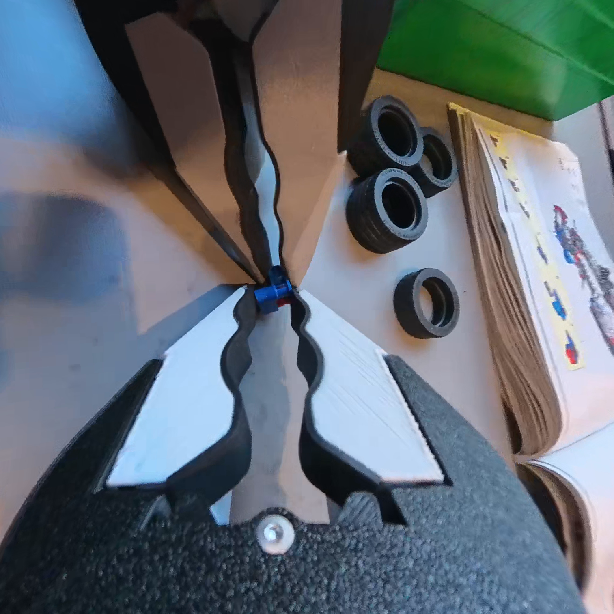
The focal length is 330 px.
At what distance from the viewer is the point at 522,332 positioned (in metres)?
0.235

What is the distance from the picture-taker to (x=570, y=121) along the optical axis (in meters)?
0.397

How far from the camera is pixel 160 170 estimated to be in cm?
14.1

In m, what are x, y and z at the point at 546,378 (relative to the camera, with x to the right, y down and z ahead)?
(0.151, 0.048, 0.224)

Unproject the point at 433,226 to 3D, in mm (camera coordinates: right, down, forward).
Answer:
(84, -54, 238)

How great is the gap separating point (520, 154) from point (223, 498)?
330 mm

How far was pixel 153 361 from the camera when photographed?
88 millimetres

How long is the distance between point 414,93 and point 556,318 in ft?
0.610

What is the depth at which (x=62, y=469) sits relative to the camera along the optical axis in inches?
2.31

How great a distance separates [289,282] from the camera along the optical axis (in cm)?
14.7

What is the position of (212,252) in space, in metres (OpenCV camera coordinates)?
(-0.045, -0.024, 0.147)

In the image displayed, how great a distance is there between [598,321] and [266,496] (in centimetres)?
28.3

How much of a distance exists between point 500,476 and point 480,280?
0.707 feet

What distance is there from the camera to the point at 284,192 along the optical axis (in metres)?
0.119

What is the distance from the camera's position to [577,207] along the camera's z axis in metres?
0.346

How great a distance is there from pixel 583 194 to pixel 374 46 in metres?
0.377

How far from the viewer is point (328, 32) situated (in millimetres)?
93
